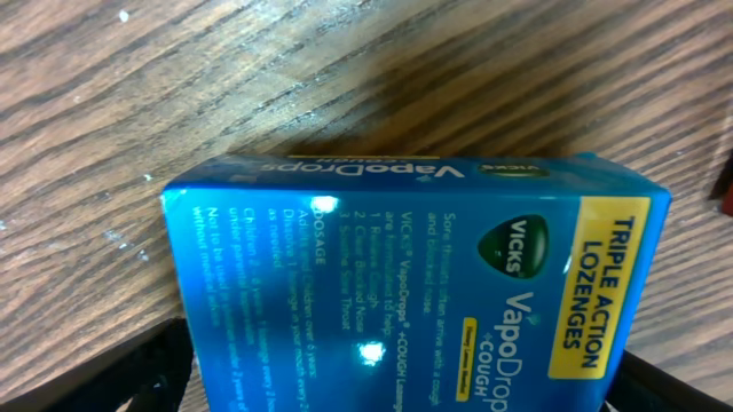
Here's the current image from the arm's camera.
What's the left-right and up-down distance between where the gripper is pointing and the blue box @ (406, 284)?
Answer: Right 0.3in, then up 1.3in
